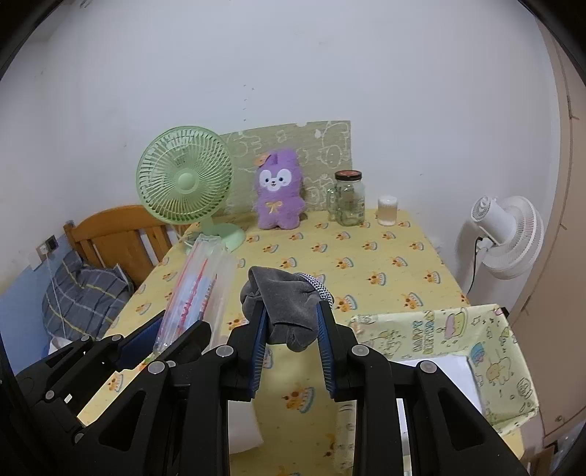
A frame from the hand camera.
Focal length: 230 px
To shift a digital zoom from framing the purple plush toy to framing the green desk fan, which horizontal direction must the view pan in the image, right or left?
left
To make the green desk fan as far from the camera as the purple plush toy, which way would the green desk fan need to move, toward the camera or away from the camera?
away from the camera
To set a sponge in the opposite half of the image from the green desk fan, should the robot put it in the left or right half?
right
